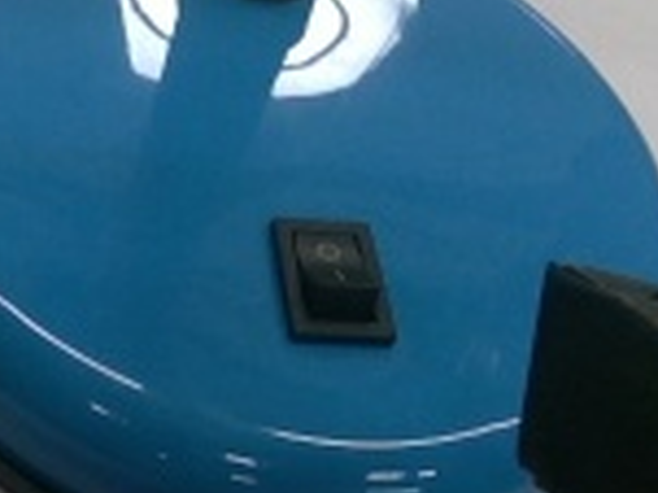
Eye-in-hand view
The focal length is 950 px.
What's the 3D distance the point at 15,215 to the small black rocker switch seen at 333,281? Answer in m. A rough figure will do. 0.05 m.
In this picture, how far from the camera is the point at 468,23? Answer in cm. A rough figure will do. 19 cm.
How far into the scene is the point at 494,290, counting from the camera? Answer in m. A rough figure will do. 0.15 m.
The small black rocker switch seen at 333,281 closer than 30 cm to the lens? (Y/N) Y.
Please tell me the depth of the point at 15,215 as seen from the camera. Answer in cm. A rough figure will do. 13 cm.
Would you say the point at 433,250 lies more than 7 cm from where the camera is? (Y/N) Y.
